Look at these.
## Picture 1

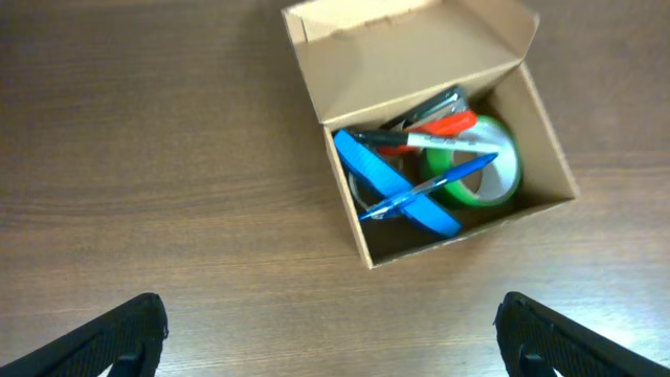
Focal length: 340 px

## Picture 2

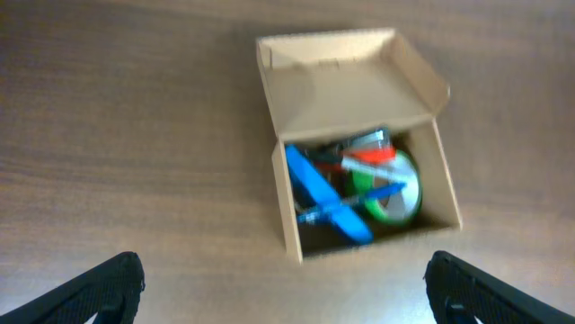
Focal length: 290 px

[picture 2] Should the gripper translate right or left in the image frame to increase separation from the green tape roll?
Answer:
left
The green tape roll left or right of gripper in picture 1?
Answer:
right
